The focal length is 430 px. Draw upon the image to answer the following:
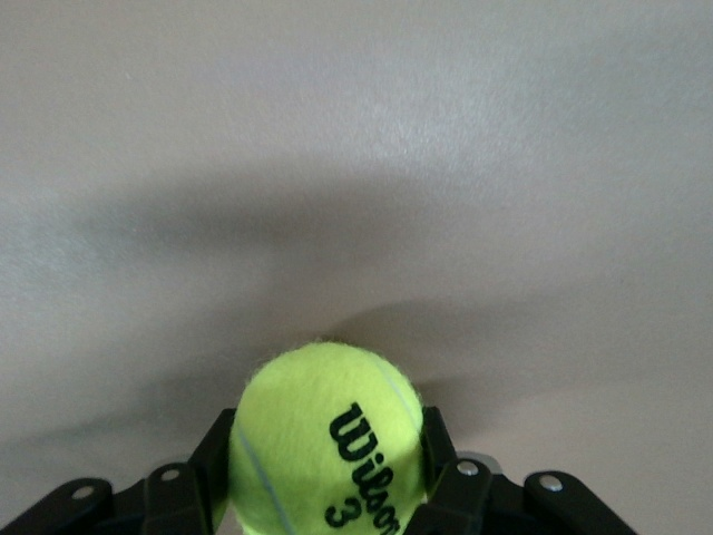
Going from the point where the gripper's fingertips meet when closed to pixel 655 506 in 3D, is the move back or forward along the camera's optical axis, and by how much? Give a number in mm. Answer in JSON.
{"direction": "forward", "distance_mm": 26}

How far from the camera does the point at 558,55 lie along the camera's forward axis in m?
0.152

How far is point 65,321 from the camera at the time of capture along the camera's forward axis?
16.8 cm

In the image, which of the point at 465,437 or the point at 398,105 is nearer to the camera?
the point at 398,105

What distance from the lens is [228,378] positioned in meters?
0.174

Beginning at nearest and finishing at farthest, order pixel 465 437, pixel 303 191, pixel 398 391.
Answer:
pixel 398 391, pixel 303 191, pixel 465 437

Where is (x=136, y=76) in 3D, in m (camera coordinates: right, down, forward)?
(-0.079, -0.068, 0.151)

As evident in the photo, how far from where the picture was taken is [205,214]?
0.161 m

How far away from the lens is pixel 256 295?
0.167 m

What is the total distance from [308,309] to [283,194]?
45mm

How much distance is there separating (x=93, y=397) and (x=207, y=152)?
110 mm

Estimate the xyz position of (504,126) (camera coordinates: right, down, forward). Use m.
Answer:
(0.053, -0.052, 0.157)

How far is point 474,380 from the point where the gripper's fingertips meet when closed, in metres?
0.061

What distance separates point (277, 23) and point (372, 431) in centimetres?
13.9

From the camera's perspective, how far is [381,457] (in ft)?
0.414

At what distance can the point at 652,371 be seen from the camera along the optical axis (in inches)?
6.98

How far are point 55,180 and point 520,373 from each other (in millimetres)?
195

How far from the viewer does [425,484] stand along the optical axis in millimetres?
133

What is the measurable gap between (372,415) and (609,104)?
0.455ft

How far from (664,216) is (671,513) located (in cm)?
13.3

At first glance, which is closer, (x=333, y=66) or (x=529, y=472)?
(x=333, y=66)

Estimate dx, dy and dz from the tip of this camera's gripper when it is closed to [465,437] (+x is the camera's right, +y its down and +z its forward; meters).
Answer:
(0.056, 0.011, 0.017)

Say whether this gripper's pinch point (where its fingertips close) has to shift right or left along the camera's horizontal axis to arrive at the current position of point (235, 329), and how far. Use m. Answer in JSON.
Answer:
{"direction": "left", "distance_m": 0.038}

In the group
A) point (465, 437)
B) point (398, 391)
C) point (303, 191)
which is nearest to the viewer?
point (398, 391)

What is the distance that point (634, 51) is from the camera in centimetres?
15.3

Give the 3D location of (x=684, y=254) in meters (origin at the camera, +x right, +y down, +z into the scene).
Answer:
(0.128, -0.006, 0.168)

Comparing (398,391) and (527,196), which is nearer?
(398,391)
